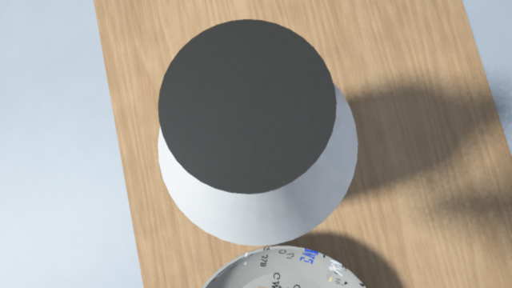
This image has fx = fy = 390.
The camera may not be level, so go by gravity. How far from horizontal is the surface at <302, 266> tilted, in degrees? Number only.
36
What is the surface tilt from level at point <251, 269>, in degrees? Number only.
38
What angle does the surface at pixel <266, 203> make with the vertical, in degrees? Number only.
27
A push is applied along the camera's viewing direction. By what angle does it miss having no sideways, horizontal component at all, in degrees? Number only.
8
